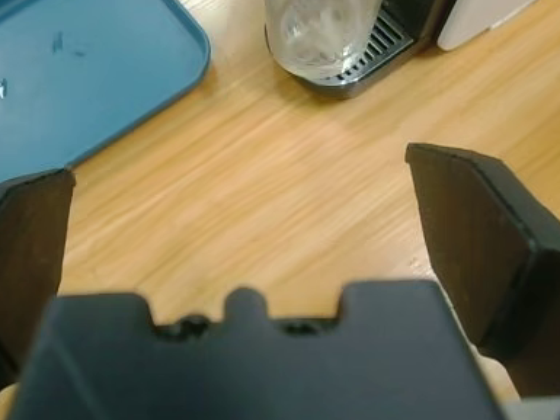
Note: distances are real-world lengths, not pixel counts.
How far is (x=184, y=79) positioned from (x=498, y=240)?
264 millimetres

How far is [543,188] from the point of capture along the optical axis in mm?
280

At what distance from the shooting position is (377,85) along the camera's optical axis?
30.4 cm

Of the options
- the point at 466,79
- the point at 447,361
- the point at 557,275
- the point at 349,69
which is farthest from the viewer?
the point at 466,79

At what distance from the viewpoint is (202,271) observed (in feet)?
0.866

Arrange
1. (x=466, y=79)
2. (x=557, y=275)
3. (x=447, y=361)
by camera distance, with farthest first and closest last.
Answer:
(x=466, y=79), (x=557, y=275), (x=447, y=361)

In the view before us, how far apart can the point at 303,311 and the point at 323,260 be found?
3.3 cm

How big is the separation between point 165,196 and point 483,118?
215mm

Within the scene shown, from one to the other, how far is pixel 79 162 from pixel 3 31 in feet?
0.466

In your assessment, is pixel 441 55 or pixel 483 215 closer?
pixel 483 215

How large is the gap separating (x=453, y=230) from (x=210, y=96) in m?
0.235

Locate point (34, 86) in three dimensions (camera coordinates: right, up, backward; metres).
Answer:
(-0.183, 0.092, -0.305)

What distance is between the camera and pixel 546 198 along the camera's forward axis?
0.278 meters

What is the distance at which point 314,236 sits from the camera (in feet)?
0.887

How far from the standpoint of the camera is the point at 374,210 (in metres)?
0.276

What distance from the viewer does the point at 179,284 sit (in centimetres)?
26.1

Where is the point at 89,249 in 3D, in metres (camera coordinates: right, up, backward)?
(-0.123, -0.025, -0.268)

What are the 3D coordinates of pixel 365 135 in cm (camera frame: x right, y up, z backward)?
(5.6, 4.9, -29.2)

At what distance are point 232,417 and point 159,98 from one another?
286 mm

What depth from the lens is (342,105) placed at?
0.299 m

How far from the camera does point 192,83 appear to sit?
0.973 ft

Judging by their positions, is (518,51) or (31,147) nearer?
(31,147)
